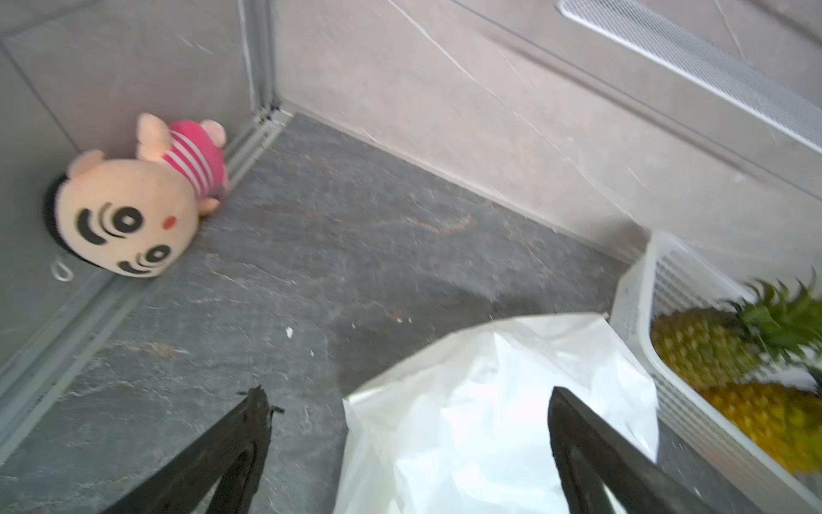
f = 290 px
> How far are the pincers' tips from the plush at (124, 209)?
0.316 metres
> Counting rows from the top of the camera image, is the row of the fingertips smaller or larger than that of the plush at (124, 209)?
larger
